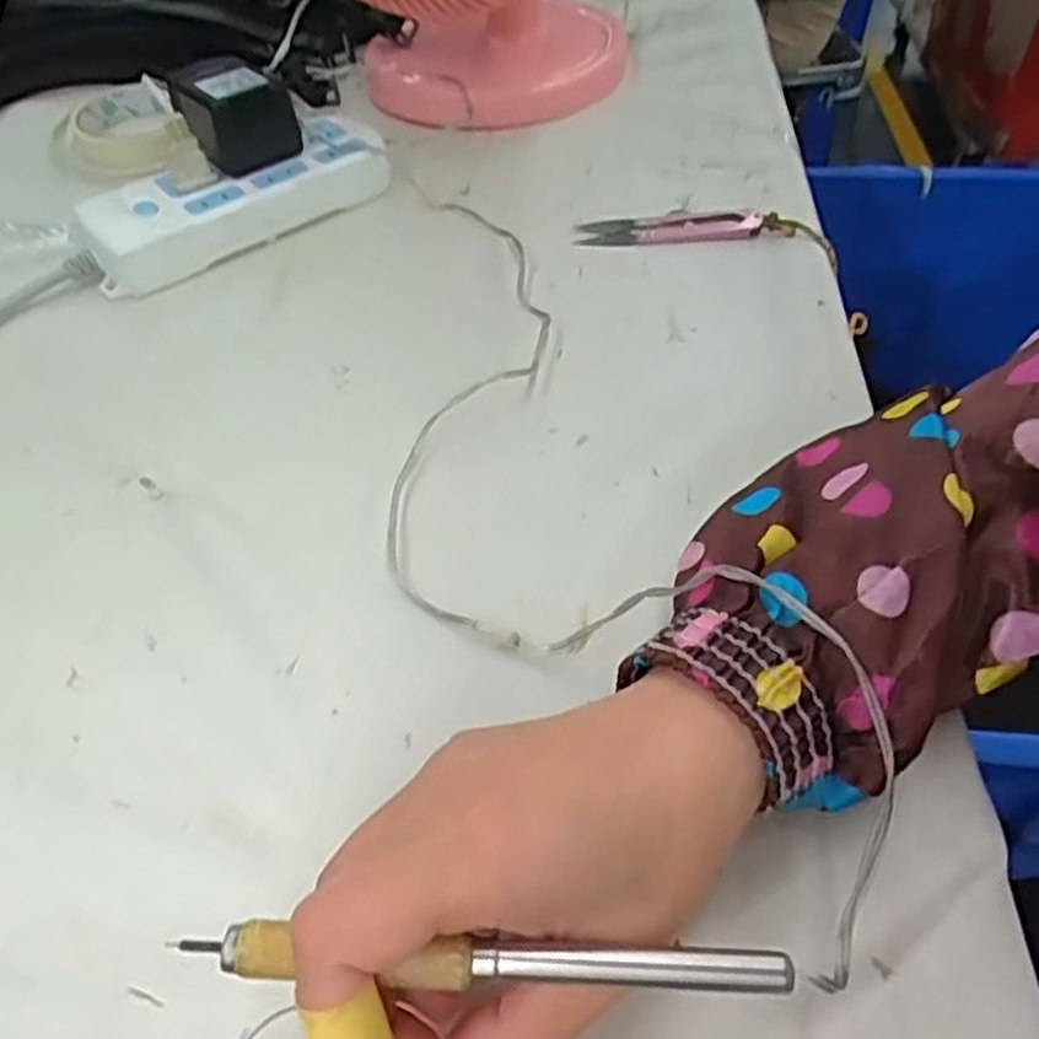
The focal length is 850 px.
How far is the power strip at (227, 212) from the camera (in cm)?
50.9
